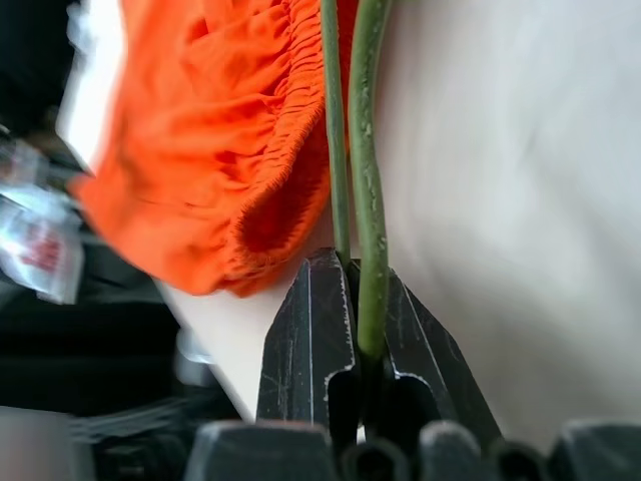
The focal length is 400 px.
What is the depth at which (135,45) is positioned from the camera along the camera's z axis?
0.948 ft

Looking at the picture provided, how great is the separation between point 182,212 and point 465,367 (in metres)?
0.136

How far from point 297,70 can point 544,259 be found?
0.086 metres

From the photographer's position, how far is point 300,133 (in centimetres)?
11.0

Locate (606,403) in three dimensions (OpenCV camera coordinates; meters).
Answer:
(0.061, 0.034, 0.082)

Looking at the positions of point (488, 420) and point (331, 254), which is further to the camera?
point (331, 254)

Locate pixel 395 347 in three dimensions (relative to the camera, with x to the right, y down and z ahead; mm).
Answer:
(12, 17, 61)

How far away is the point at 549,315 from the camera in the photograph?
90 millimetres

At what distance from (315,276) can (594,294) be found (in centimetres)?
6.1

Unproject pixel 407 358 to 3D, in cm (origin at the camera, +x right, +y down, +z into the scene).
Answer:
(1.4, 1.8, 6.0)

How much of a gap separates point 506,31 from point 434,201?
0.048 metres

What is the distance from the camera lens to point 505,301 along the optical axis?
3.82 inches

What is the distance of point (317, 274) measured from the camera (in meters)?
0.075

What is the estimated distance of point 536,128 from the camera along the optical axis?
9.5 centimetres

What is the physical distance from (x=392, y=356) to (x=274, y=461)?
2.4cm

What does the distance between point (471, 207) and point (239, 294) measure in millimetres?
81

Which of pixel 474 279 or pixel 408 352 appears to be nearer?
pixel 408 352

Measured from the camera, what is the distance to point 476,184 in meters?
0.105

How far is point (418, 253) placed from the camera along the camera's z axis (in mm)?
115

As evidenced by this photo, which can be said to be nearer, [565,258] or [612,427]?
[612,427]

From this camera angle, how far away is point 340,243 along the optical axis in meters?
0.085
